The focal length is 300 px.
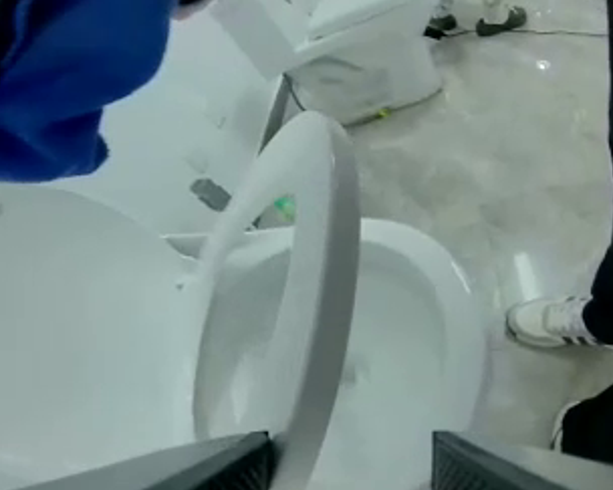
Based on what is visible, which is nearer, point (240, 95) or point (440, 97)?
point (440, 97)

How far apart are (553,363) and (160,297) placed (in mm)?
753

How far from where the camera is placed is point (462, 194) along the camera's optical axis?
796mm

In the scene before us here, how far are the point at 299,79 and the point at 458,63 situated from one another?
659 millimetres

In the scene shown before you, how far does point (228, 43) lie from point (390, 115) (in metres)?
0.78

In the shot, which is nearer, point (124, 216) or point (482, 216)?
point (124, 216)

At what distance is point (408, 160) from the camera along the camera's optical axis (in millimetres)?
973

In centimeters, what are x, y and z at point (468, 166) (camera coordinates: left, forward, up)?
(-47.8, 83.0, 24.9)

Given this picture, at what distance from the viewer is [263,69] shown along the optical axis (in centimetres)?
103.4

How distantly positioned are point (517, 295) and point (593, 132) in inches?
23.21

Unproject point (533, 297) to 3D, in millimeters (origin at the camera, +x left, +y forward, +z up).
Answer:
(-509, 564, -108)

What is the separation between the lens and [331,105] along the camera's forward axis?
121.7 centimetres

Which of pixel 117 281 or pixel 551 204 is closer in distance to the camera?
pixel 117 281

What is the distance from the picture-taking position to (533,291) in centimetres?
57.0

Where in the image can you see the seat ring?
(321, 275)

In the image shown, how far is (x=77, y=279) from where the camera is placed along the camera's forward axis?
375 millimetres

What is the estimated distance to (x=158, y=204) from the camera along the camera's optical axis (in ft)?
2.82

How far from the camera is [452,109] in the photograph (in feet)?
3.22
